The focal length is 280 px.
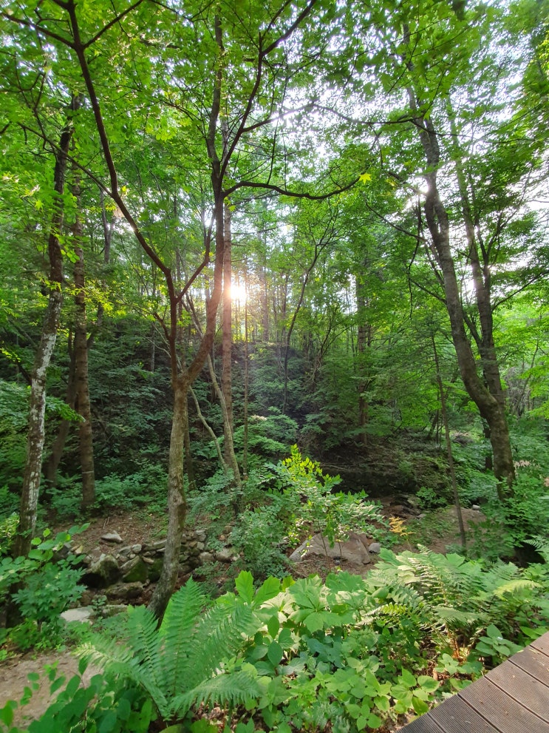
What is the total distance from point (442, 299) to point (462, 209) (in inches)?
74.7

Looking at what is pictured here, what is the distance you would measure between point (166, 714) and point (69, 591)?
324 centimetres

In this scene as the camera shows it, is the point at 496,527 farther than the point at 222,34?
Yes

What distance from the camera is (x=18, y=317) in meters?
7.82

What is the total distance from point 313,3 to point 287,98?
1012 millimetres

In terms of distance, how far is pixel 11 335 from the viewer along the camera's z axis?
31.5 ft

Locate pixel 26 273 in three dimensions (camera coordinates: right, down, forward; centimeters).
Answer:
(-488, -183, 559)

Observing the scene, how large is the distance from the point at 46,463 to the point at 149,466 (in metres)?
2.57

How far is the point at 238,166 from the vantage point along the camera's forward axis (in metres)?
4.58

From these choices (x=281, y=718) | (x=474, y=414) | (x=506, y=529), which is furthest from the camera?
(x=474, y=414)

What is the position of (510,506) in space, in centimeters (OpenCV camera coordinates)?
(402, 237, 482)

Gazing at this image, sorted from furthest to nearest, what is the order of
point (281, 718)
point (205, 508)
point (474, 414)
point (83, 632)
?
point (474, 414)
point (205, 508)
point (83, 632)
point (281, 718)

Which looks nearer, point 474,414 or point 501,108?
point 501,108

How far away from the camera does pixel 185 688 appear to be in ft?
4.40

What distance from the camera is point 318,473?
4.02 metres

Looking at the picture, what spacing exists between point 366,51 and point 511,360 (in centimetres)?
910

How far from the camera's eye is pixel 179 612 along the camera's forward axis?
1.63m

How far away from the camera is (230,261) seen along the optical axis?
22.4 feet

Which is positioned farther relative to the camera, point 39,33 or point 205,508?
point 205,508

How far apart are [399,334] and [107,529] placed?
843 cm

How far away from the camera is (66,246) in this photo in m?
4.88

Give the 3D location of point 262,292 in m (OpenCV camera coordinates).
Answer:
(-0.64, -3.99, 15.32)

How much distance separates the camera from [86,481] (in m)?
7.01
